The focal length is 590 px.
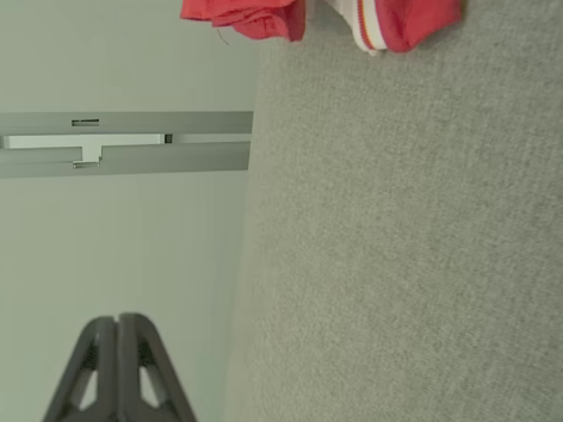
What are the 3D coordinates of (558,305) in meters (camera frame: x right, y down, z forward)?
(0.074, 0.027, 0.189)

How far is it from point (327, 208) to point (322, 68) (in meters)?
0.072

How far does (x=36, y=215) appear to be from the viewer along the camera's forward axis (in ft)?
2.365

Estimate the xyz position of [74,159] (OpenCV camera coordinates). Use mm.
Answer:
(-256, -70, 723)

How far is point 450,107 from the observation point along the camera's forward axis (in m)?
0.233

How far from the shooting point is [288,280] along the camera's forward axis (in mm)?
365

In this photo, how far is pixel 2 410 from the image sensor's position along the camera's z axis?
78.1cm

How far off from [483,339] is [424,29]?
0.106 meters

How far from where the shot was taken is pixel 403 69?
10.18 inches

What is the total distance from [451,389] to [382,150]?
0.099 metres

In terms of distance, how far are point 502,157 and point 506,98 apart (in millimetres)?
18

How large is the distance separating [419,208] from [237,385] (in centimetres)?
28.6

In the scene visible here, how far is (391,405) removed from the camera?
0.257 metres

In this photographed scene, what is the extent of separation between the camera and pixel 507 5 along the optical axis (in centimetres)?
21.1

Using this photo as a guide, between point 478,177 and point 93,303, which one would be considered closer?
point 478,177

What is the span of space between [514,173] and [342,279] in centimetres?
10.9

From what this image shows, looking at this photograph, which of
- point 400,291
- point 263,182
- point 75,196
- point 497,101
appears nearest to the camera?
point 497,101

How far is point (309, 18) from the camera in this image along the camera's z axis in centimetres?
34.7

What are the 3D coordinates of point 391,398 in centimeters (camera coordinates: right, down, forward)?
(4.4, 7.7, 25.7)

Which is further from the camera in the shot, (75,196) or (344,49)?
(75,196)

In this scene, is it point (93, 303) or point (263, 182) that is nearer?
point (263, 182)

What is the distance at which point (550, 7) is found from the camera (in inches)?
7.71

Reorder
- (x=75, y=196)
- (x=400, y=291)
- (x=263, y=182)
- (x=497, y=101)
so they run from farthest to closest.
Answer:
(x=75, y=196) > (x=263, y=182) > (x=400, y=291) > (x=497, y=101)
